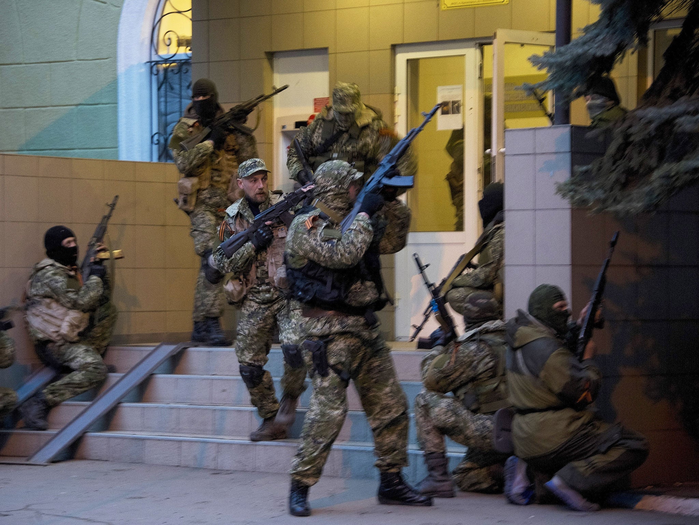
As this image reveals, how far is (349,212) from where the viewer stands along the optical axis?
10844mm

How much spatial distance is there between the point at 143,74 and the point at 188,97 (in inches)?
33.9

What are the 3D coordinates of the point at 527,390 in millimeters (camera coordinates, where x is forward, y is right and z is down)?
(10047, 994, 713)

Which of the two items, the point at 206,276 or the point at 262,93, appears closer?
the point at 206,276

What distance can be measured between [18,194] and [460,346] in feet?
23.2

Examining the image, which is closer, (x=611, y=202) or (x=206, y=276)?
(x=611, y=202)

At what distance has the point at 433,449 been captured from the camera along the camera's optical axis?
35.8ft

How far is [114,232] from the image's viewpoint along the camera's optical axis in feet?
59.6

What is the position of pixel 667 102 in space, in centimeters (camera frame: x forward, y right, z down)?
(984, 174, -87)

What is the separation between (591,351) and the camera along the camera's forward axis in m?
10.4

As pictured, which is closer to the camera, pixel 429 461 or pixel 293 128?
pixel 429 461

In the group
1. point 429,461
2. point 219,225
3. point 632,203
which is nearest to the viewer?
point 632,203

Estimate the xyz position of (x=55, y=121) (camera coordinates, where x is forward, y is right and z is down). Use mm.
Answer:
(23016, -3769, -1809)

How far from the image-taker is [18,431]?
15094mm

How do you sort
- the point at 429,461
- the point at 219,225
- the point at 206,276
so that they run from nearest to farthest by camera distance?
the point at 429,461 → the point at 206,276 → the point at 219,225

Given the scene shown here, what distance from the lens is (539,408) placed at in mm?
9992

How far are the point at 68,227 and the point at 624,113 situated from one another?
8.28m

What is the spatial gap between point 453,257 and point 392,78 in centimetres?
190

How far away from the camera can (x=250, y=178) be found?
13336 mm

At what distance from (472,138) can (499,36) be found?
2.47 m

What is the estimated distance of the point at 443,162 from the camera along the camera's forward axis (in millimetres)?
17344

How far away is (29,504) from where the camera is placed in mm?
11344

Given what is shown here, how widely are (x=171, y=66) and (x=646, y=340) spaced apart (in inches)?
456
